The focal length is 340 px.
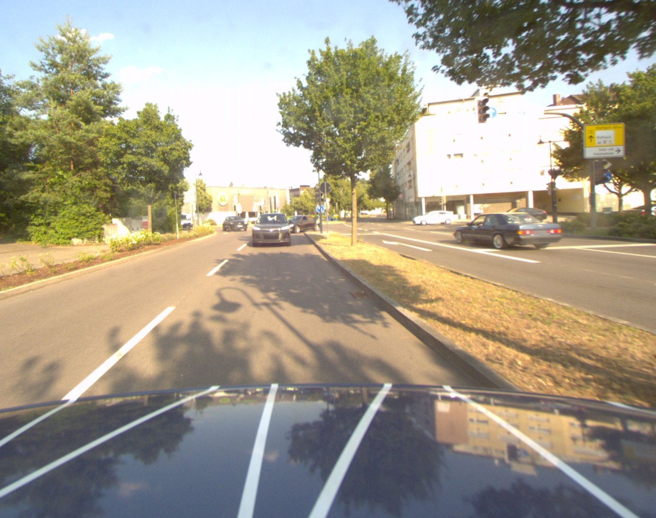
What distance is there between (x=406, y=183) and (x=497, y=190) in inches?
704

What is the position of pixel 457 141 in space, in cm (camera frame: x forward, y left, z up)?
(4173, -1514, 1415)

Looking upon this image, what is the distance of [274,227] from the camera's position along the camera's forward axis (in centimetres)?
1521

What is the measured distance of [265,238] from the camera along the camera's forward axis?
15004 millimetres

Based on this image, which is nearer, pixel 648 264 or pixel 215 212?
pixel 648 264

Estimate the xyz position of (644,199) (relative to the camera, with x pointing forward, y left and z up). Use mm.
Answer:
(21999, -17678, 3607)

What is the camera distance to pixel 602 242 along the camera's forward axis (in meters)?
16.3

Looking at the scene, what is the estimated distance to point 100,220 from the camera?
625 inches

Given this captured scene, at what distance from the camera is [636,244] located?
50.0 ft

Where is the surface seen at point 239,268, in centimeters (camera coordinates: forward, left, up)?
(1024, 281, -30)

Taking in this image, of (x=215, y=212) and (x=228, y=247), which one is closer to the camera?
(x=228, y=247)

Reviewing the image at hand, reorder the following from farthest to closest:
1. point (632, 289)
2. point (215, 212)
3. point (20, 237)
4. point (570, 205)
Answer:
point (215, 212), point (570, 205), point (20, 237), point (632, 289)

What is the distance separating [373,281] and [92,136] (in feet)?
47.2

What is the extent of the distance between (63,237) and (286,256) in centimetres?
1112

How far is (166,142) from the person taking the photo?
13.8 m

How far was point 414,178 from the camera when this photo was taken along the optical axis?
48.6 meters

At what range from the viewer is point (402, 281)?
25.3ft

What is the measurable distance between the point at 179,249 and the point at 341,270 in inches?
411

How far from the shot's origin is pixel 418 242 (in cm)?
1792

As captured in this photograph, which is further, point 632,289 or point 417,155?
point 417,155

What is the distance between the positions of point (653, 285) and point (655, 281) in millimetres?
593

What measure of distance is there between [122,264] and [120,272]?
1329mm

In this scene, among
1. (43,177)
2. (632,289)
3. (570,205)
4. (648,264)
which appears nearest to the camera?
(632,289)
